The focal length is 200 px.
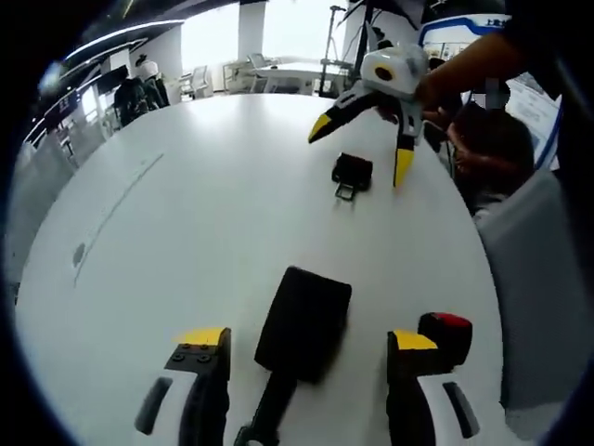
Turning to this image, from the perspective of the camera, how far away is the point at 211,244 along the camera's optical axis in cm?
18.1

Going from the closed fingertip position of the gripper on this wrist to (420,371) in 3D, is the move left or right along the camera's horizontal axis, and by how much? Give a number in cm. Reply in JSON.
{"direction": "right", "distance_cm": 4.4}

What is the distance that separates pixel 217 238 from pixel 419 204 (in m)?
0.26

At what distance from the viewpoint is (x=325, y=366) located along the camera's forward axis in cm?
12.6

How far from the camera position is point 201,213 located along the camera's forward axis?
204 mm

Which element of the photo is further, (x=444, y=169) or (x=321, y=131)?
(x=444, y=169)

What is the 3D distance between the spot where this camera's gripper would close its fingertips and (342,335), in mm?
41

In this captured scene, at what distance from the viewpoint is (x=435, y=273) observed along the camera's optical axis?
0.593ft

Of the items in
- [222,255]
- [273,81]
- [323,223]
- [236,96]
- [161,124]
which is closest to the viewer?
[222,255]

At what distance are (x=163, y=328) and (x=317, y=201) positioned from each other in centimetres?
21.1

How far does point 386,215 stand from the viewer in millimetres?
225

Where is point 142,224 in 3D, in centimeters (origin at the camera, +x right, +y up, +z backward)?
(-21.1, 1.7, -18.7)

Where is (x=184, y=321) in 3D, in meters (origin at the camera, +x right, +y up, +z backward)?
(-0.105, -0.072, -0.134)

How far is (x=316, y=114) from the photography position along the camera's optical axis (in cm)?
41.6

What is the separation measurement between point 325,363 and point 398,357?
0.07 meters

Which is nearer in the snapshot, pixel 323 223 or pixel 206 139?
pixel 323 223

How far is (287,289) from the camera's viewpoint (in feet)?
0.43

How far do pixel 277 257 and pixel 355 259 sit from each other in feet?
0.24

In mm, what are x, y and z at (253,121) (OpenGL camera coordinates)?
(-117, 257, -371)

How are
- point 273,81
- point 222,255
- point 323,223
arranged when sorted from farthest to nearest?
point 273,81 → point 323,223 → point 222,255

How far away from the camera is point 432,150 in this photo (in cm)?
38.2

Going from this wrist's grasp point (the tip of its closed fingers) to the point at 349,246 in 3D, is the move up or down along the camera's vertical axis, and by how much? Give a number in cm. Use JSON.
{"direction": "up", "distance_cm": 4.9}

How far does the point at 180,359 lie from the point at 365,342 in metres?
0.13

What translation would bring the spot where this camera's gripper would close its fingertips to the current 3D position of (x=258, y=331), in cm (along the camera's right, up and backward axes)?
(-4.1, -1.5, -2.3)

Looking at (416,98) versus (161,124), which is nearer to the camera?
(416,98)

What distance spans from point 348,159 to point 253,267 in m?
0.17

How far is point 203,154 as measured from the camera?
0.28 meters
